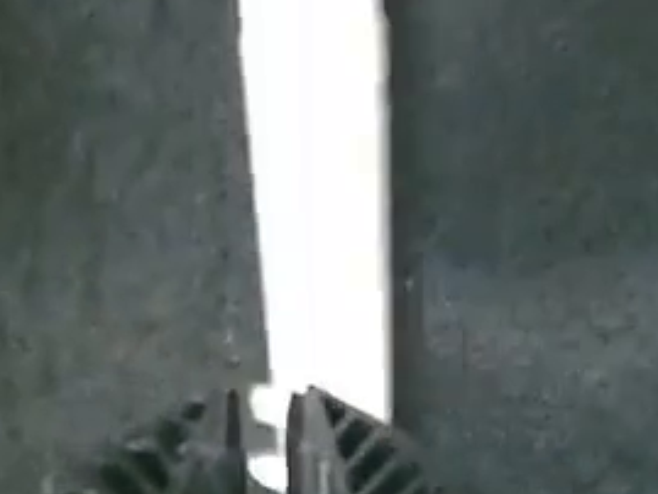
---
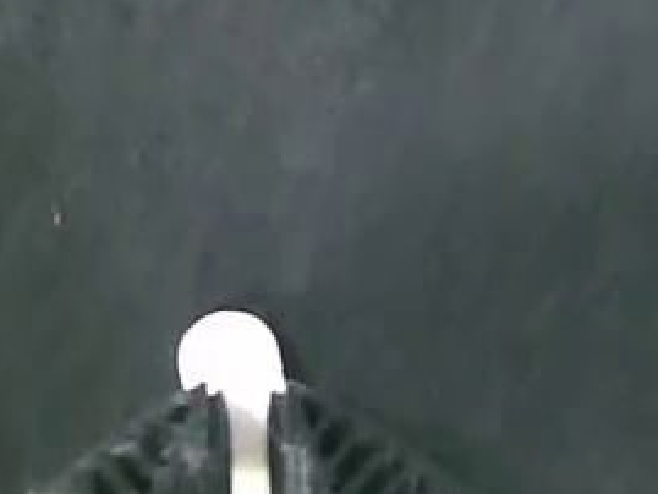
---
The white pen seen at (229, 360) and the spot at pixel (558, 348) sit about 39 millimetres from each other.
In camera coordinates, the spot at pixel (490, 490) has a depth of 133 millimetres.
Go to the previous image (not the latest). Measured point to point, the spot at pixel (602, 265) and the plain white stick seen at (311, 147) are 39 millimetres apart.
